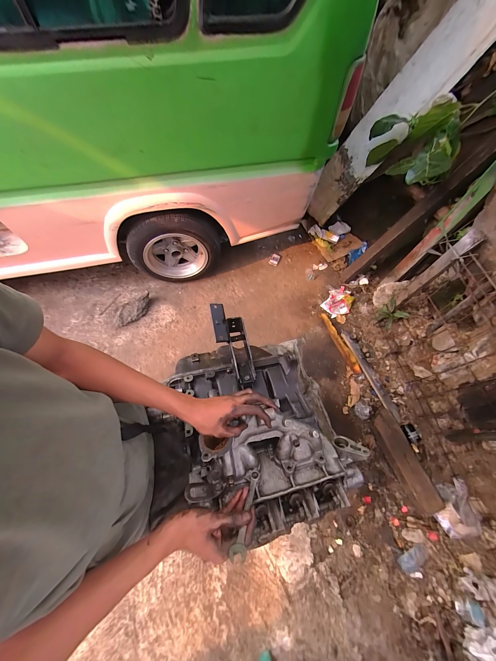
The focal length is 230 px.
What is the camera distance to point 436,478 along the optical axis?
110.3cm

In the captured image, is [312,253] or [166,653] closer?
[166,653]

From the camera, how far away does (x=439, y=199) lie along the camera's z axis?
113.2 centimetres

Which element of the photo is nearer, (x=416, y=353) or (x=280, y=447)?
(x=280, y=447)

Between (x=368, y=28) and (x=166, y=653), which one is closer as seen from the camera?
(x=368, y=28)

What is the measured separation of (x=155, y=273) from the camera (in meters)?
1.425

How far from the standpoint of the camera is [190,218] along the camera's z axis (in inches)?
46.66

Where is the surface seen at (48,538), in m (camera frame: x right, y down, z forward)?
(-0.189, 0.197, 0.221)

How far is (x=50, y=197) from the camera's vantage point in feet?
3.072

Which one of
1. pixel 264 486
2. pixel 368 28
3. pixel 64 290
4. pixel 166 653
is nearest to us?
pixel 264 486

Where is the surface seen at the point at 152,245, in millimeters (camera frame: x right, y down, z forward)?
(-529, -472, 1295)

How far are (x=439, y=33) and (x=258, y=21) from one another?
3.821 feet

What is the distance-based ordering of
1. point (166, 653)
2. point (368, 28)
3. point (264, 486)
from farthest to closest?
point (166, 653), point (368, 28), point (264, 486)

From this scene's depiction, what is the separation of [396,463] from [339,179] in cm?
166.7

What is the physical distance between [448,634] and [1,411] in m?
1.685

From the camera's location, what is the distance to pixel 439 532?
1.020m

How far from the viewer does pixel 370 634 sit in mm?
928

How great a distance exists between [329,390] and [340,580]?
801 millimetres

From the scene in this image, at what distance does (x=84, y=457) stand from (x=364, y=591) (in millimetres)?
1364

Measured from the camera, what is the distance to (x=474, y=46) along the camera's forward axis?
107.2 centimetres

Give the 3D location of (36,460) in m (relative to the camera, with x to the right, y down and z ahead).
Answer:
(-0.203, 0.126, 0.225)

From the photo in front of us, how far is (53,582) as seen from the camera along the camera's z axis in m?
0.252

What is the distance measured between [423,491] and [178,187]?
1.711 meters
